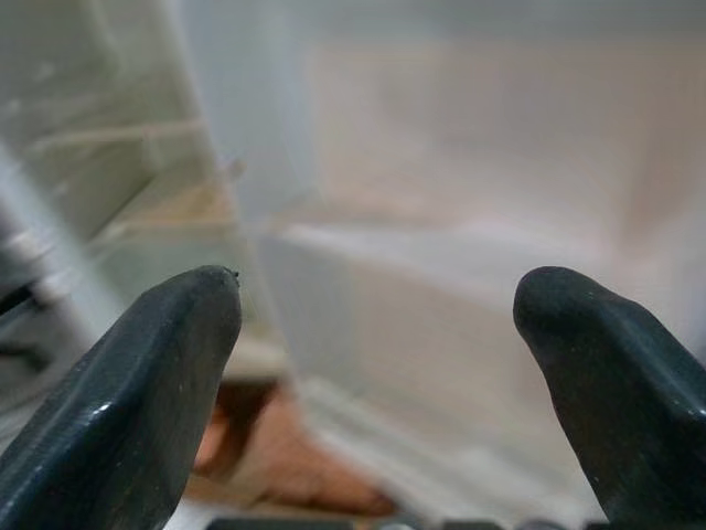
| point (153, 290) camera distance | 3.1 inches |
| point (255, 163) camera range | 15.0 inches |
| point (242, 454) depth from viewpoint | 35.1 inches |
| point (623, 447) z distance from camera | 2.7 inches |
